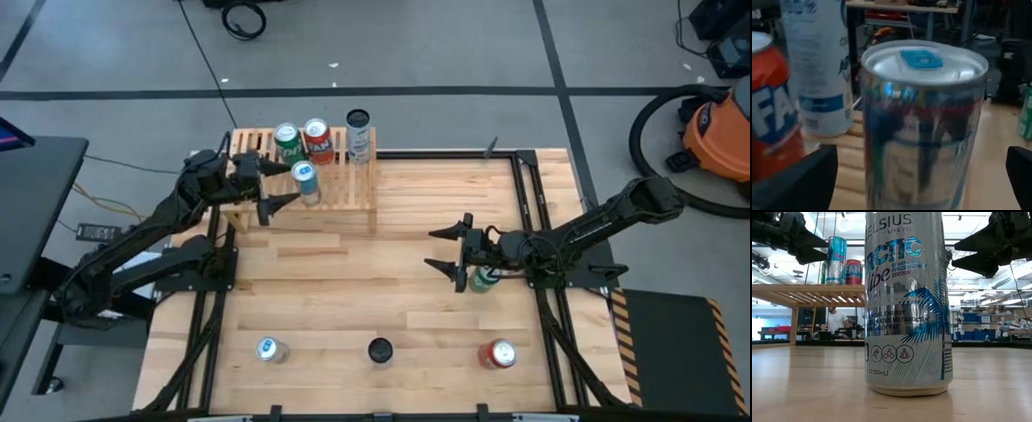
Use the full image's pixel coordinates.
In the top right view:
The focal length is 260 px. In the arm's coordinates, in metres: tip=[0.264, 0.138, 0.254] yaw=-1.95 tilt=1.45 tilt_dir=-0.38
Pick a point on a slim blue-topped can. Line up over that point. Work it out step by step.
Slim blue-topped can: at (921, 140)
Where the gripper would land: (929, 161)
Gap right in the picture ≈ -0.004 m
Gap up in the picture ≈ -0.006 m (measured in the arm's xy plane; from this camera angle, the point appears above the landing spot)
Picture right, in the arm's axes = (cos(yaw), sin(yaw)) = (cos(-1.95), sin(-1.95)) = (-0.370, -0.929)
Picture up, in the arm's axes = (-sin(yaw), cos(yaw)) = (0.929, -0.370)
Move = gap right × picture right + gap up × picture up = -0.004 × (-0.370, -0.929) + (-0.006) × (0.929, -0.370) = (-0.004, 0.006) m
Goal = tip + move = (0.264, 0.138) + (-0.004, 0.006) = (0.260, 0.144) m
Length of the move = √((-0.004)² + 0.006²) = 0.007 m
Lined up to begin with (within 0.02 m)? 0.007 < 0.02, so yes
